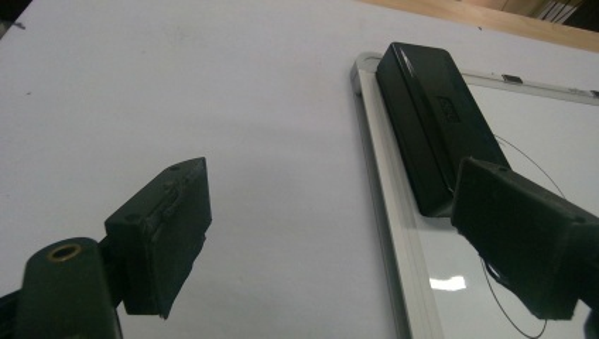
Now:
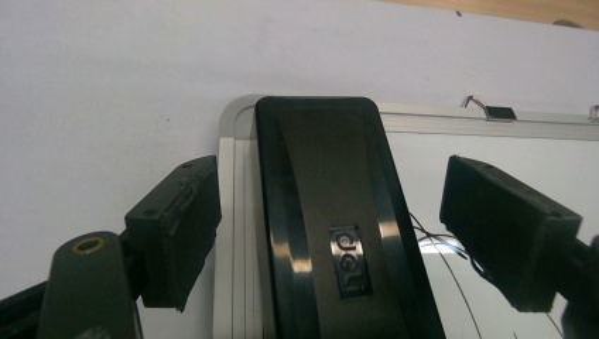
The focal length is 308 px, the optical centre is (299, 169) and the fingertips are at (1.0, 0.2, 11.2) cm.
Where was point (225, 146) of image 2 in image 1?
[361, 74]
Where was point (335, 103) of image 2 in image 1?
[429, 50]
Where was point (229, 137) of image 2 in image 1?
[363, 70]
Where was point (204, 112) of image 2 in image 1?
[338, 61]
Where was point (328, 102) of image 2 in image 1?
[425, 49]
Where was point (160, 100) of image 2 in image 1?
[313, 53]
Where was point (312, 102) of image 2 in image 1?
[417, 48]
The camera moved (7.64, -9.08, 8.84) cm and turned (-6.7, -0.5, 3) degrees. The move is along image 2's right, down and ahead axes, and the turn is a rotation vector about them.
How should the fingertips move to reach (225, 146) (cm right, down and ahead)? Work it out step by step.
In image 1: (361, 74)
Lens distortion: small
Corrected for the turn = (361, 74) rotated by (6.7, 0.5, -3) degrees = (360, 29)
Parallax in x = 360 − 225 = 135 px
Pixels from centre = 360 − 299 = 61 px
Depth = (focal length × move right − pixels from centre × move ahead) ÷ parallax = (308 × 7.64 − 61 × 8.84) ÷ 135 = (2353.12 − 539.24) ÷ 135 = 1813.88 ÷ 135 = 13.4 cm
Right of the camera = (x − centre x) × depth ÷ focal length = (225 − 299) × 13.4 ÷ 308 = -3.2 cm
Down from the camera = (y − centre y) × depth ÷ focal length = (146 − 169) × 13.4 ÷ 308 = -1.0 cm
From the fingertips = (right, down, depth) − fingertips = (-3.2, -1.0, 13.4) − (1.0, 0.2, 11.2) = (-4.2, -1.2, 2.2) cm
If I closed now, would that point be between the fingertips? no
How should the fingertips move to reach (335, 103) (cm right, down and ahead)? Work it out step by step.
In image 1: (429, 50)
Lens distortion: small
Corrected for the turn = (429, 50) rotated by (6.7, 0.5, -3) degrees = (432, -1)
Parallax in y = -1 − 103 = -104 px
Pixels from centre = -1 − 169 = -170 px
Depth = (focal length × move down − pixels from centre × move ahead) ÷ parallax = (308 × (-9.08) − (-170) × 8.84) ÷ (-104) = (-2796.64 − (-1502.8)) ÷ (-104) = -1293.84 ÷ (-104) = 12.4 cm
Right of the camera = (x − centre x) × depth ÷ focal length = (335 − 299) × 12.4 ÷ 308 = 1.4 cm
Down from the camera = (y − centre y) × depth ÷ focal length = (103 − 169) × 12.4 ÷ 308 = -2.7 cm
From the fingertips = (right, down, depth) − fingertips = (1.4, -2.7, 12.4) − (1.0, 0.2, 11.2) = (0.4, -2.9, 1.2) cm
If I closed now, would that point be between the fingertips? no
